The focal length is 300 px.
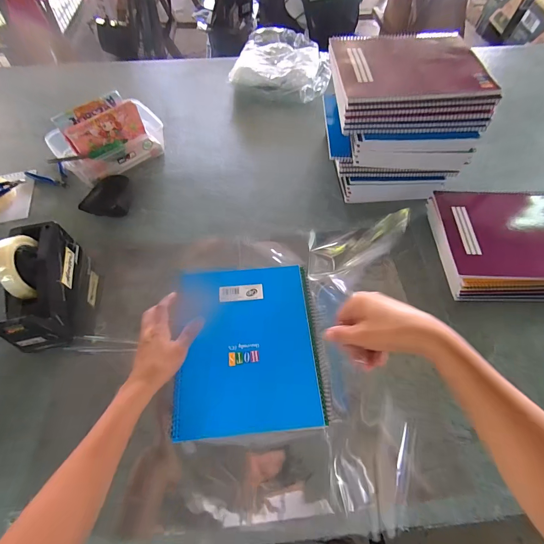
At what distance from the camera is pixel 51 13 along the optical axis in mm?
1843

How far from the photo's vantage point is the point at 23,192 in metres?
0.688

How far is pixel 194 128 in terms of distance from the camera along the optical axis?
0.823 meters

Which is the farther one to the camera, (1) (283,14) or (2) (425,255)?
(1) (283,14)

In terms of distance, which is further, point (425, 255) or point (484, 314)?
point (425, 255)

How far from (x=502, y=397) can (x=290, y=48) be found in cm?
105.5

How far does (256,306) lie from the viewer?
1.580 ft

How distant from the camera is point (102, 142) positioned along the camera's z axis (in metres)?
0.656

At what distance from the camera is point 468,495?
40.9 centimetres

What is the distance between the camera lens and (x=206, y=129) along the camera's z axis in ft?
2.695

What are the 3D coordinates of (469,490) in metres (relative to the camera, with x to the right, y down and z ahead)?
(0.270, 0.300, 0.410)

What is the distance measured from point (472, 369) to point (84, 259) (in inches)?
25.97

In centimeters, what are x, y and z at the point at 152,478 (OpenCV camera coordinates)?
(-20.4, 35.1, 50.9)

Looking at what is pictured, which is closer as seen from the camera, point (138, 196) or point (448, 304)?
point (448, 304)

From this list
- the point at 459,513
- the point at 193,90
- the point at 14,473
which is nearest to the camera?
the point at 459,513

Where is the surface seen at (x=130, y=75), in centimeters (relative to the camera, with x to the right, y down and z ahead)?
(-49.0, -67.9, 103.4)

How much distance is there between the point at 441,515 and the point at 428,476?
0.043m

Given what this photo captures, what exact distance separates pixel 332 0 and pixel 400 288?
1496 mm

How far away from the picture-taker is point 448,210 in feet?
1.921

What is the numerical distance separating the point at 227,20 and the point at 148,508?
2587 mm

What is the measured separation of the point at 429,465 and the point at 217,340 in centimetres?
36.1

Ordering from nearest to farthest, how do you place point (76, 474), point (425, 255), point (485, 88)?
point (76, 474), point (485, 88), point (425, 255)

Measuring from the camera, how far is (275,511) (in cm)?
40.5
